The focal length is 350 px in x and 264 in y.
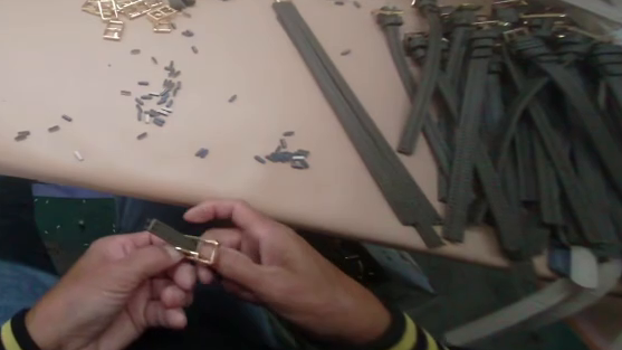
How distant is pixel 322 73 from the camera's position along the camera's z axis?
1.215ft

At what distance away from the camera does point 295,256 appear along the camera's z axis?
25.4 cm

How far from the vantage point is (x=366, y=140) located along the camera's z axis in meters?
0.368

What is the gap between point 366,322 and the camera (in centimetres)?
25.9

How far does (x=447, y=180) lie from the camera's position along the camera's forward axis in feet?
1.252

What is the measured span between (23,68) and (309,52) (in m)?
0.284

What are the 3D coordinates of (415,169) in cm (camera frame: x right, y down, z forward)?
(7.7, -1.1, 38.0)

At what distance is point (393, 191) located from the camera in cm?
36.2

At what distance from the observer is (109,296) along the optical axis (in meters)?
0.200

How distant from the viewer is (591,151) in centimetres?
41.2

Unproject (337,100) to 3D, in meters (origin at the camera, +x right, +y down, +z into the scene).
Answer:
(0.025, -0.089, 0.367)

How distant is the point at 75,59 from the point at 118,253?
22.5cm

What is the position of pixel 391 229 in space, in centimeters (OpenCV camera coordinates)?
(5.0, 5.0, 35.2)

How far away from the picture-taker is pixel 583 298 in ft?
1.323
